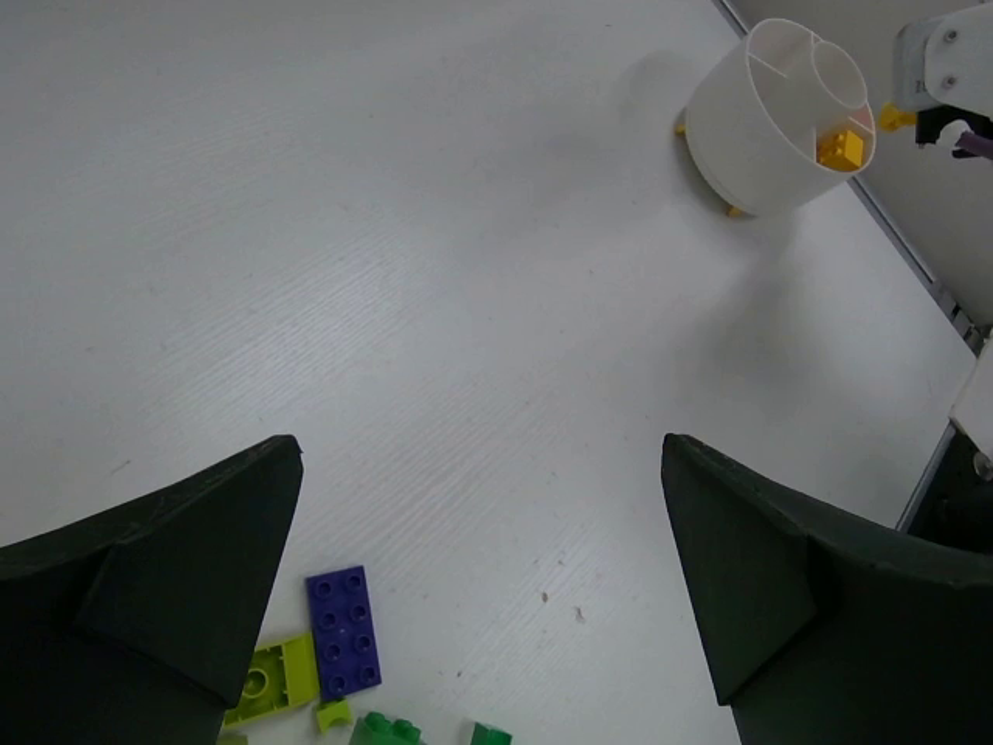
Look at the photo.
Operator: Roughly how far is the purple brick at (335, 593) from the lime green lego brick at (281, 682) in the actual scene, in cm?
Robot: Approx. 5 cm
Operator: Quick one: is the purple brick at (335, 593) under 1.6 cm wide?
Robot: No
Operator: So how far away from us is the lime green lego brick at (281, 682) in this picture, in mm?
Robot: Approx. 297 mm
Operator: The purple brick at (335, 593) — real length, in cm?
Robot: Approx. 6 cm
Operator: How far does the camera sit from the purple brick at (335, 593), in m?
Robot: Approx. 0.33 m
